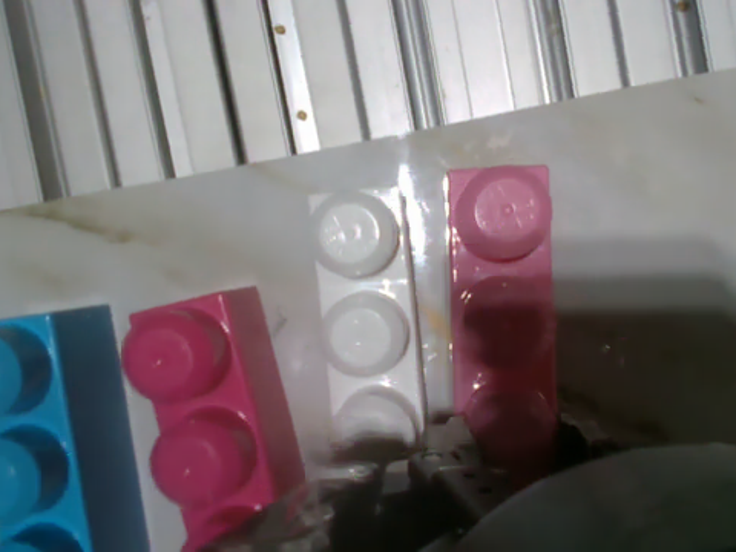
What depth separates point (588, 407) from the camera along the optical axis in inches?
9.49

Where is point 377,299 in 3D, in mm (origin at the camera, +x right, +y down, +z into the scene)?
(3, 7, 215)

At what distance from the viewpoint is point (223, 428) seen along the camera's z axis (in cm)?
20.3

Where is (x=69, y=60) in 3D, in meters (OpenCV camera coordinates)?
(-0.108, -0.078, 0.256)

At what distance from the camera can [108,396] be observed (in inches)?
9.65

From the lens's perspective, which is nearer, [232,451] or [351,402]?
[232,451]

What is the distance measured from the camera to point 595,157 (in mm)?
236

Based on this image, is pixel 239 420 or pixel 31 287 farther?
pixel 31 287

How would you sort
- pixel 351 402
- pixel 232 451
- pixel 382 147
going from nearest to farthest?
pixel 232 451 → pixel 351 402 → pixel 382 147

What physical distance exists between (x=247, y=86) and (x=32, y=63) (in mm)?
79

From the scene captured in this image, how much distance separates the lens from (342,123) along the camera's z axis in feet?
0.810

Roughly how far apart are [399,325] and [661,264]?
96 mm

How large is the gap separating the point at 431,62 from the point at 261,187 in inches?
2.93

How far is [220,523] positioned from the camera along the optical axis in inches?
8.17

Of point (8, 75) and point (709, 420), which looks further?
point (8, 75)

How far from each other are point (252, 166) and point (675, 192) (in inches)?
5.79

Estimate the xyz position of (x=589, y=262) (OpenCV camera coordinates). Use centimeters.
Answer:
(7.7, -0.5, 23.8)

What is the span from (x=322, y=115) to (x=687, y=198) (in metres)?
0.129

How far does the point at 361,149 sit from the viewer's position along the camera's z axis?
9.63 inches

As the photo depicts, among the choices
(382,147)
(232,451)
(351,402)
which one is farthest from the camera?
(382,147)

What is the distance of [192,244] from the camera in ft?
0.829

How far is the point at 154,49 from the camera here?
0.253 meters

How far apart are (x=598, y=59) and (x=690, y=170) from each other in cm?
4.9
